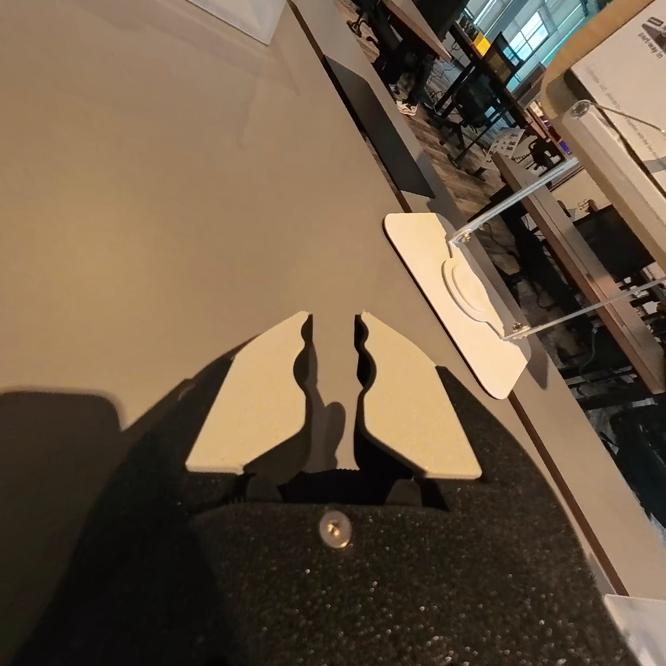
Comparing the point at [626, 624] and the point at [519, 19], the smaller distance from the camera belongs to the point at [626, 624].
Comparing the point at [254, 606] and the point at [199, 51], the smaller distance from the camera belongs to the point at [254, 606].
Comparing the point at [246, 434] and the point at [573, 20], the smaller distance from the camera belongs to the point at [246, 434].
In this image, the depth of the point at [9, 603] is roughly 82 mm.
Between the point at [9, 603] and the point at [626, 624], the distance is 368 mm.
